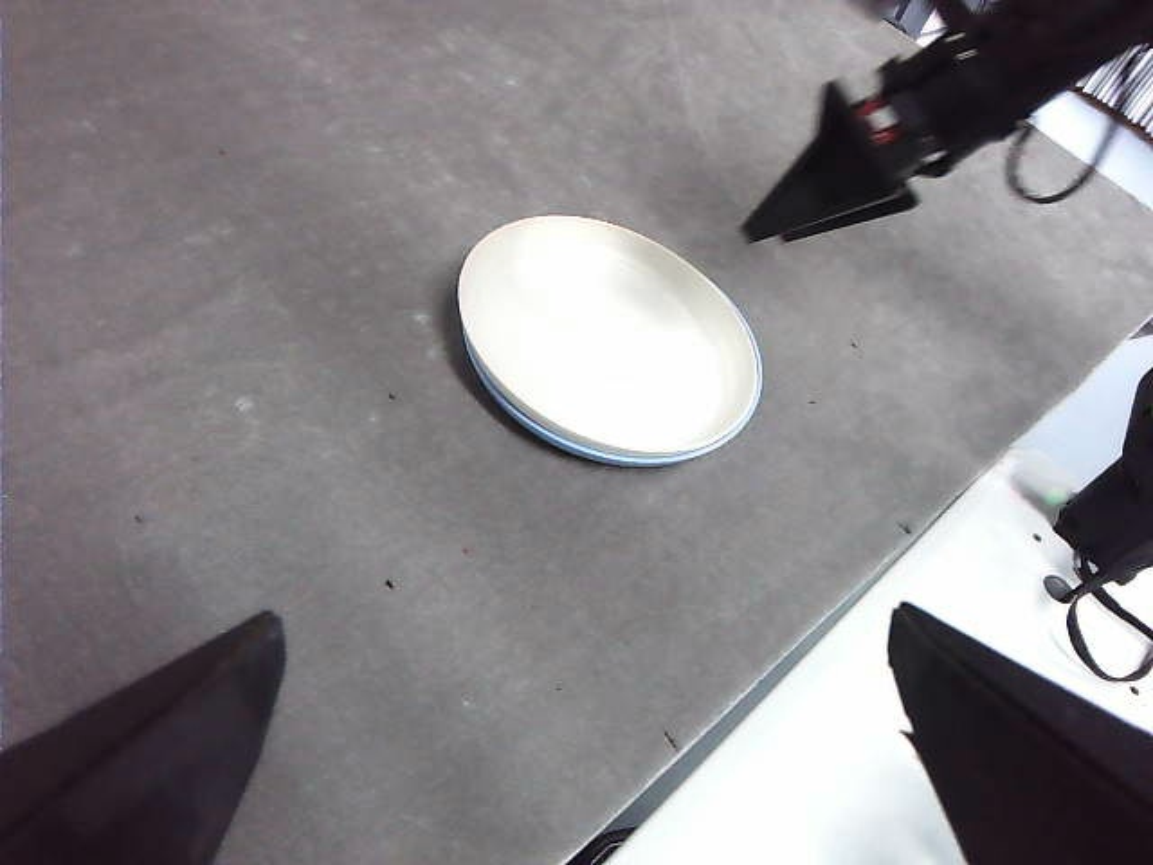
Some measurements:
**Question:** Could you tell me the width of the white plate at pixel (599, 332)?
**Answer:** ~20.2 cm

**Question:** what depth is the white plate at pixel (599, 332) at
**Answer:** ~54.4 cm

